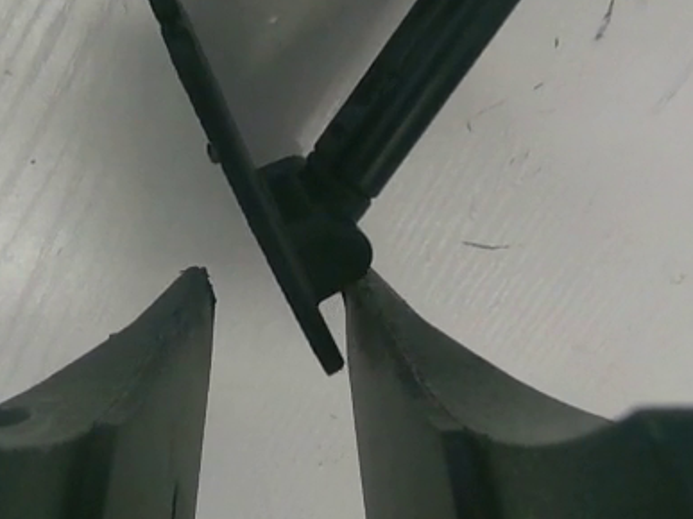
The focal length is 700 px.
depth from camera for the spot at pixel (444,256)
0.196 m
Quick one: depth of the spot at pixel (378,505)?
0.107 m
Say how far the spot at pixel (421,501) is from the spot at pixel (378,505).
0.036 m
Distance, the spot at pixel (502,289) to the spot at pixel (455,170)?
0.039 m
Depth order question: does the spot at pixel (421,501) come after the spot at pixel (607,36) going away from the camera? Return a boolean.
false
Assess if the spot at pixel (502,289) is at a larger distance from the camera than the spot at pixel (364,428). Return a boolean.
true
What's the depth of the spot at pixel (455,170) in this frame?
0.187 m
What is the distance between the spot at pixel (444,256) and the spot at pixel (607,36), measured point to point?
0.071 m
